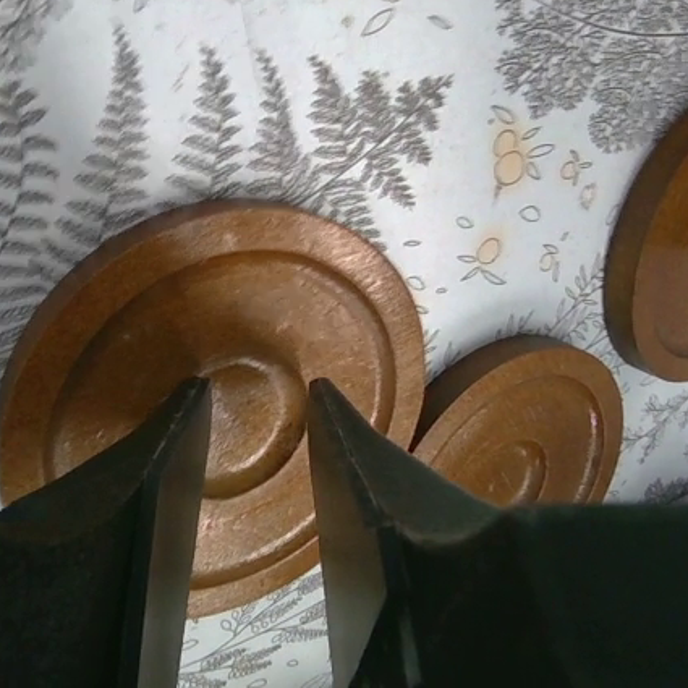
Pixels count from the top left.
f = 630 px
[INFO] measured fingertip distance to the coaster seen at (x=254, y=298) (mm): 22
